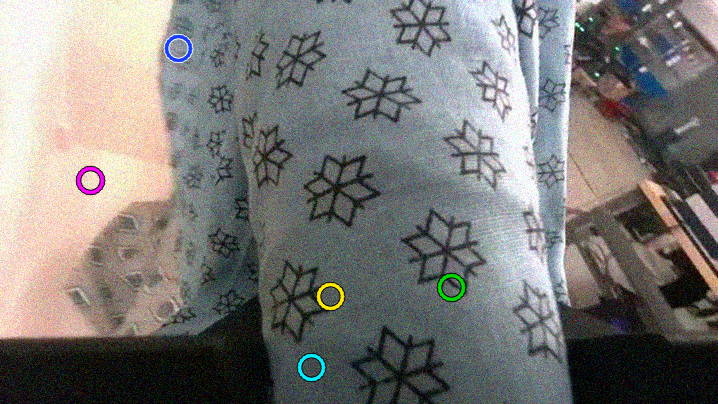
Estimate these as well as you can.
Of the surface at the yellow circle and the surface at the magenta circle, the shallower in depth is the surface at the yellow circle.
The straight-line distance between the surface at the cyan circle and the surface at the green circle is 2 centimetres.
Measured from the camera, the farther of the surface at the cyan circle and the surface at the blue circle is the surface at the blue circle.
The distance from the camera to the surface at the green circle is 5 centimetres.
